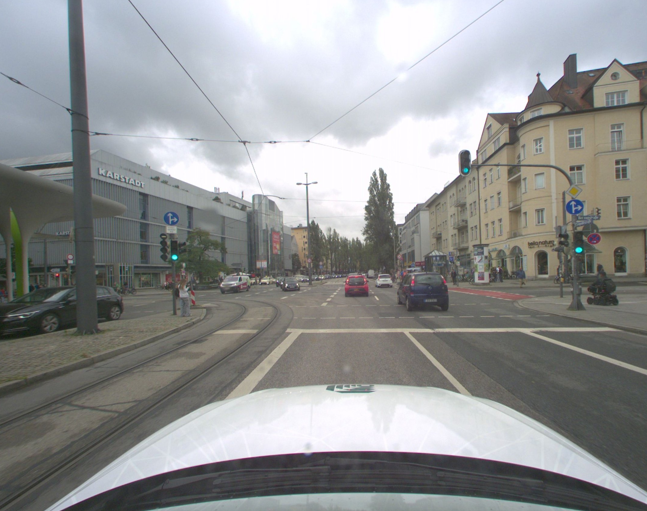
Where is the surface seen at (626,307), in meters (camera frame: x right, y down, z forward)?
(11.36, 1.91, 10.04)

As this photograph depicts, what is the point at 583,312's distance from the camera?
9.76m

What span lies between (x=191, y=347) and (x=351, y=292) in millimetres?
13601

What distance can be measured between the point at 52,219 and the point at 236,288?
1608 cm

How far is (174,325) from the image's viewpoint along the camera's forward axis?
9.09 meters

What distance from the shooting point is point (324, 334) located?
7578 mm

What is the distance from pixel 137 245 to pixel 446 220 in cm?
5962

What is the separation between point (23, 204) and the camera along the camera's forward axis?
17.9 meters

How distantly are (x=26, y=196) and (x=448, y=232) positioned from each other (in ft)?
197

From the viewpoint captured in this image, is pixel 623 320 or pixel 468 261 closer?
pixel 623 320

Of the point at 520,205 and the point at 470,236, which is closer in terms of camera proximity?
the point at 520,205

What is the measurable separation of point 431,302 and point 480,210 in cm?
3996

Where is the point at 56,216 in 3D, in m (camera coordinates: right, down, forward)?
(-16.61, -2.32, 20.01)

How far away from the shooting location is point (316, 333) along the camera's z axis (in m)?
7.64

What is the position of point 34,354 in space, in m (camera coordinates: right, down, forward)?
(-5.60, 1.91, 6.08)

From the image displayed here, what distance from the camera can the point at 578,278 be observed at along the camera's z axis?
25.6 meters

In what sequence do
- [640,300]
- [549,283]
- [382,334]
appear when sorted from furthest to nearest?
[549,283] > [640,300] > [382,334]

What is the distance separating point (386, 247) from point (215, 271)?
46186mm

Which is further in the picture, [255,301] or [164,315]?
[255,301]

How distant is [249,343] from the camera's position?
672 centimetres

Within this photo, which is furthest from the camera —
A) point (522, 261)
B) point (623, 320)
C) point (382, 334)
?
point (522, 261)

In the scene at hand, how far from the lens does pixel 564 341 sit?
19.9 ft

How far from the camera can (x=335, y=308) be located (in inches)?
516
